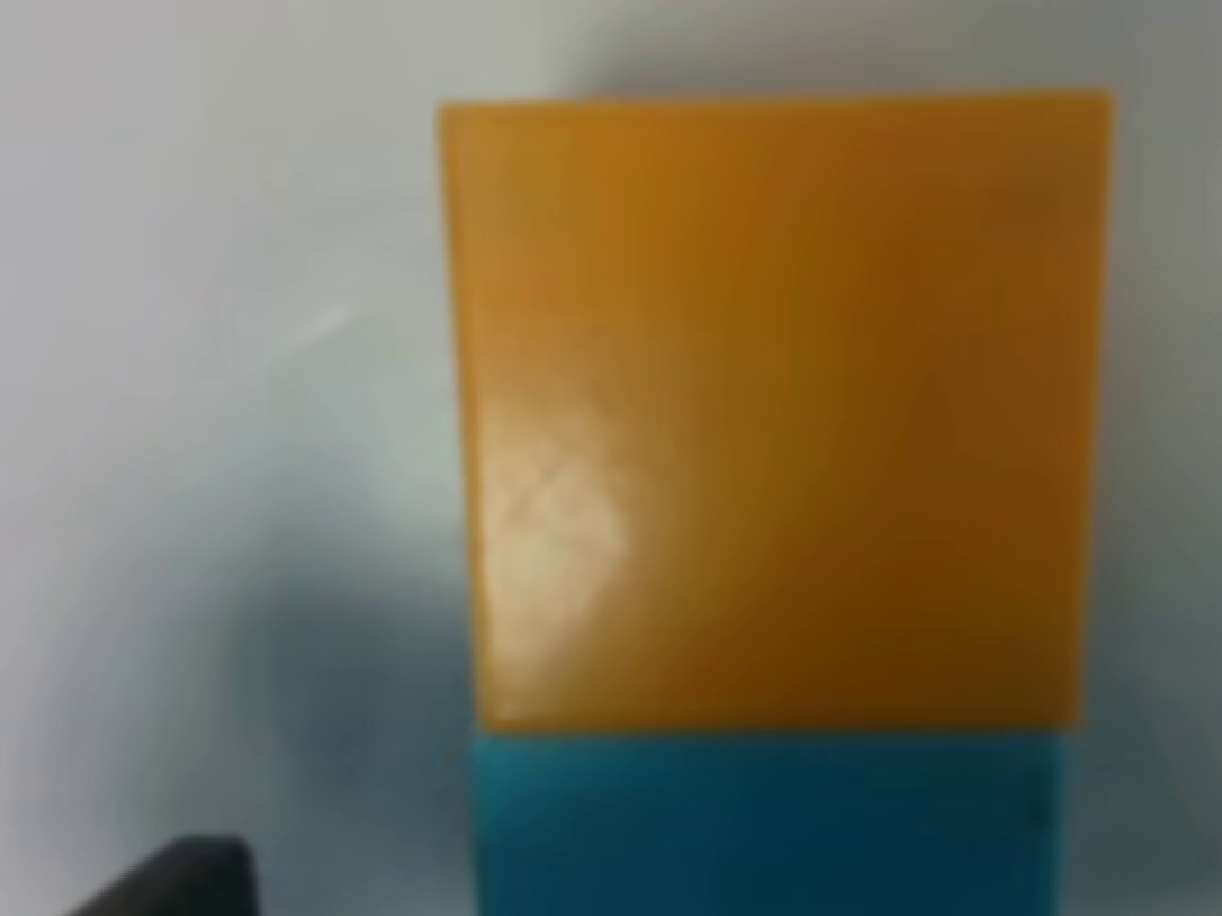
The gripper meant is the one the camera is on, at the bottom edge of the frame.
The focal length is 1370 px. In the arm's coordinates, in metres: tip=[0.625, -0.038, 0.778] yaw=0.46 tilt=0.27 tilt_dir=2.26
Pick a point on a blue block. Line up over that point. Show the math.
Blue block: pixel (766, 903)
Where the gripper would land: (753, 883)
Offset right in the image ≈ 0.001 m
Offset up in the image ≈ 0.005 m
Image right, in the arm's axes = (cos(yaw), sin(yaw)) = (cos(0.46), sin(0.46)) = (0.896, 0.444)
Image up, in the arm's axes = (-sin(yaw), cos(yaw)) = (-0.444, 0.896)
Move = offset right * image right + offset up * image up = 0.001 * (0.896, 0.444) + 0.005 * (-0.444, 0.896) = (-0.001, 0.005) m
New position = tip + move = (0.625, -0.038) + (-0.001, 0.005) = (0.624, -0.033) m
Distance to move = sqrt((-0.001)^2 + 0.005^2) = 0.005 m
Lined up before the move (within 0.02 m)? 0.005 < 0.02, so yes
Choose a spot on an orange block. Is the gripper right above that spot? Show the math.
Orange block: pixel (777, 406)
Where the gripper would land: (753, 883)
Offset right in the image ≈ 0.002 m
Offset up in the image ≈ 0.042 m
Image right, in the arm's axes = (cos(yaw), sin(yaw)) = (cos(0.46), sin(0.46)) = (0.896, 0.444)
Image up, in the arm's axes = (-sin(yaw), cos(yaw)) = (-0.444, 0.896)
Move = offset right * image right + offset up * image up = 0.002 * (0.896, 0.444) + 0.042 * (-0.444, 0.896) = (-0.017, 0.039) m
New position = tip + move = (0.625, -0.038) + (-0.017, 0.039) = (0.608, 0.001) m
Distance to move = sqrt((-0.017)^2 + 0.039^2) = 0.043 m
Lined up (within 0.02 m)? 0.043 >= 0.02, so no
